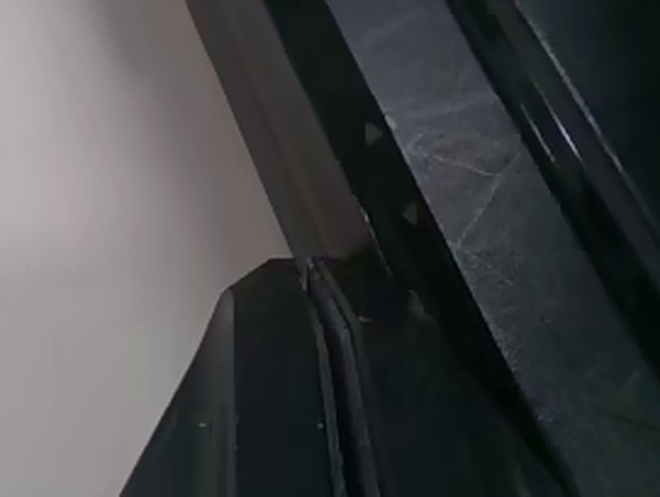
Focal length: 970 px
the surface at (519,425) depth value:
8 cm.
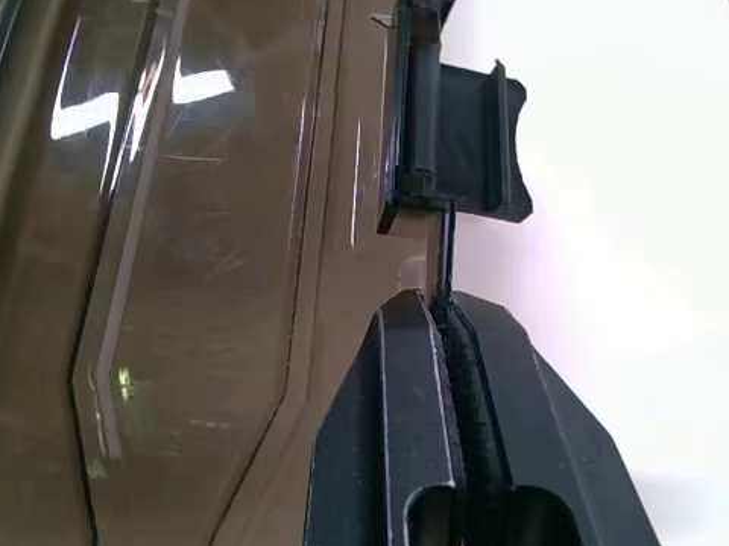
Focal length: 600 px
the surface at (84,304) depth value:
11 cm.
